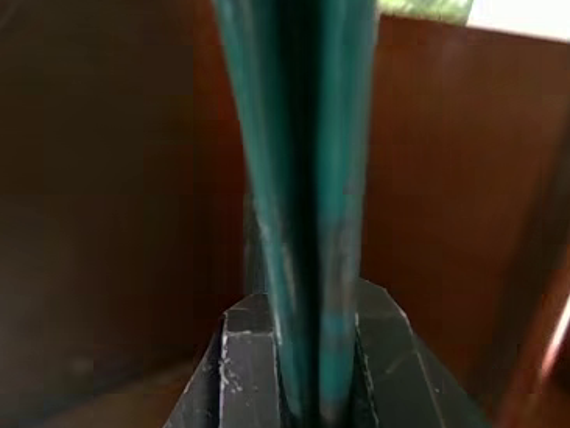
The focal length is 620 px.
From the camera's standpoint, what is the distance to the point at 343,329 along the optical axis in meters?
0.063

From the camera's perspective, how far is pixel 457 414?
0.065 m

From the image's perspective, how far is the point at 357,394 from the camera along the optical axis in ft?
0.221

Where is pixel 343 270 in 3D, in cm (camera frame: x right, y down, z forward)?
(0.6, 0.6, 6.1)

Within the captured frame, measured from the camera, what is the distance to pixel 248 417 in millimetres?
63

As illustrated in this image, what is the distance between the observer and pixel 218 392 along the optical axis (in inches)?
2.72

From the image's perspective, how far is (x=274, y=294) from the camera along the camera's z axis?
0.208ft

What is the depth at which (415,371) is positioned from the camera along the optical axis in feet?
0.227

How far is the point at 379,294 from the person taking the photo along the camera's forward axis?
0.272 feet

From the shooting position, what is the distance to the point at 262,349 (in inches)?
2.86

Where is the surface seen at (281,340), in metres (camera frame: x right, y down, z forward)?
(0.000, 0.014, 0.066)

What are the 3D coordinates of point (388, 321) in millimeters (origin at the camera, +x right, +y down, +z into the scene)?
(13, 13, 77)
